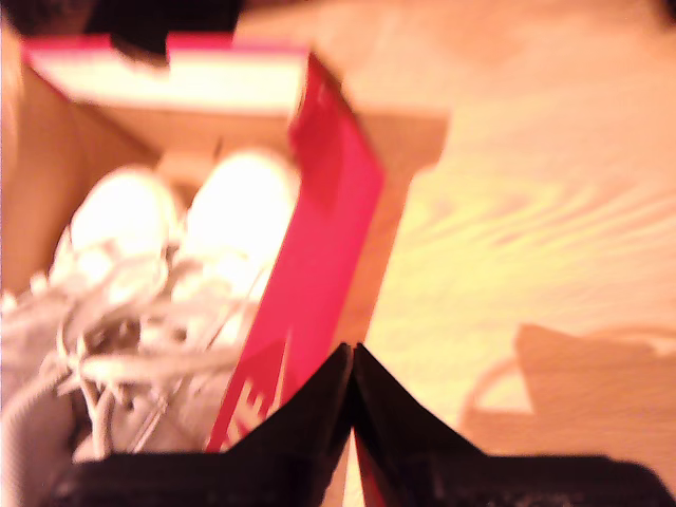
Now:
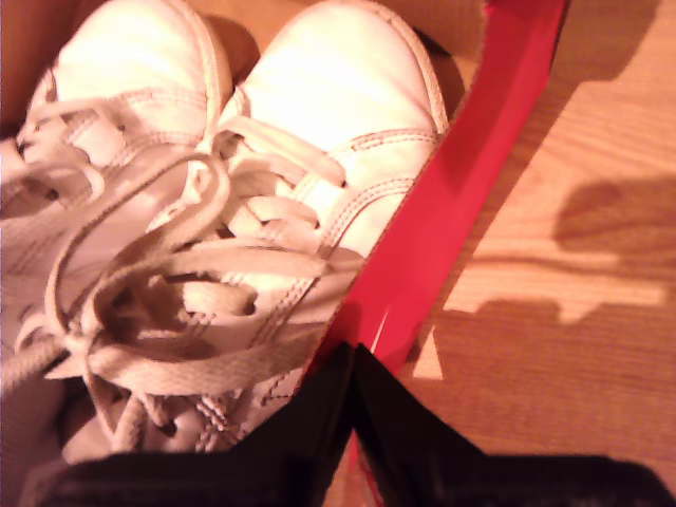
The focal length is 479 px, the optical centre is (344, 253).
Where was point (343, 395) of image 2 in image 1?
on the gripper
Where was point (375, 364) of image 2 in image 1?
on the gripper
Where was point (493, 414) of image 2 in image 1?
hidden
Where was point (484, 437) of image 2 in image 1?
hidden
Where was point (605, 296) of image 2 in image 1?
[435, 275]
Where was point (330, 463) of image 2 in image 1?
on the gripper
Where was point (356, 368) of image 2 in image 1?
on the gripper
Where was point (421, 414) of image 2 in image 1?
on the gripper
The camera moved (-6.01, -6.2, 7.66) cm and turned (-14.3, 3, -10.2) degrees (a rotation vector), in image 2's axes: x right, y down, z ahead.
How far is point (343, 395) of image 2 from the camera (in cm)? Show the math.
Match in image 1: it moves with the camera, so can't triangulate
Estimated depth ≈ 10.3 cm
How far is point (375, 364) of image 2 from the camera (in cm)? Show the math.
Match in image 1: it moves with the camera, so can't triangulate
Estimated depth ≈ 11.4 cm
